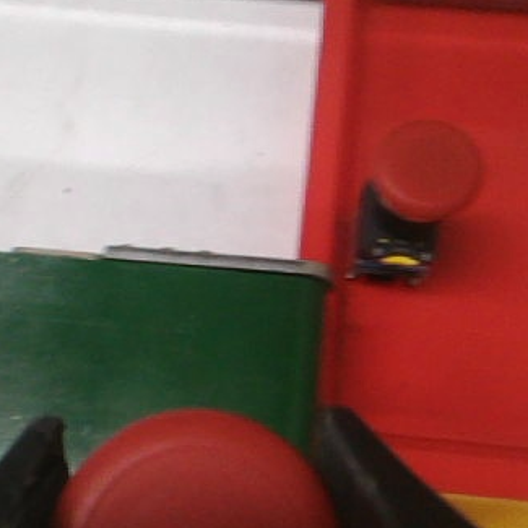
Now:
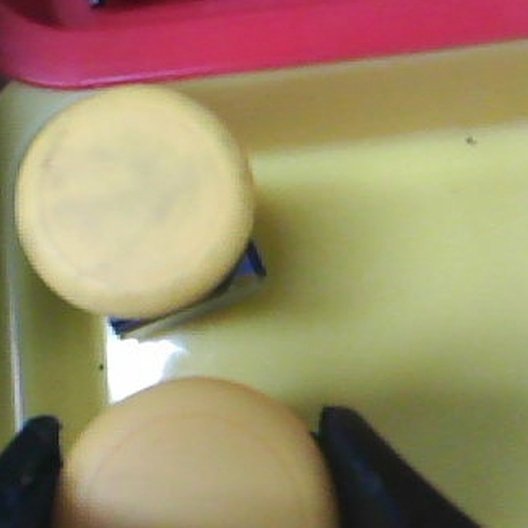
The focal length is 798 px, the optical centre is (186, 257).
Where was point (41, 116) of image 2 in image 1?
hidden
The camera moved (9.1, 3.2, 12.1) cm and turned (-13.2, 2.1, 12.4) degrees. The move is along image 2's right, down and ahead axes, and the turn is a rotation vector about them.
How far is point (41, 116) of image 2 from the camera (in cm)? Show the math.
Same point in image 1: hidden, so can't triangulate
Depth ≈ 17.7 cm
